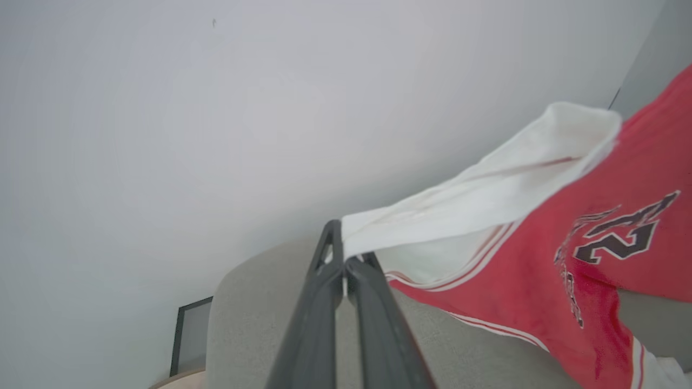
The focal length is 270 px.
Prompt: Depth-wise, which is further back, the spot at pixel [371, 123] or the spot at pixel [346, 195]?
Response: spot at pixel [346, 195]

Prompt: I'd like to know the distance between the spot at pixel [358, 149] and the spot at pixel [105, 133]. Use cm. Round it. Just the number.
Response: 42

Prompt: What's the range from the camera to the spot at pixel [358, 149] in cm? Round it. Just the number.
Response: 52

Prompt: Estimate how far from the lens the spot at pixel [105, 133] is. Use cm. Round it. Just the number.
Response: 41

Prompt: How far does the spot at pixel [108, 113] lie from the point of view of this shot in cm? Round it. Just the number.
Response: 39

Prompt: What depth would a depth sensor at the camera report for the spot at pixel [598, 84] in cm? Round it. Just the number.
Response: 51

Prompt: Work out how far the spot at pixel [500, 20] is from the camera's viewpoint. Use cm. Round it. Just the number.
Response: 40

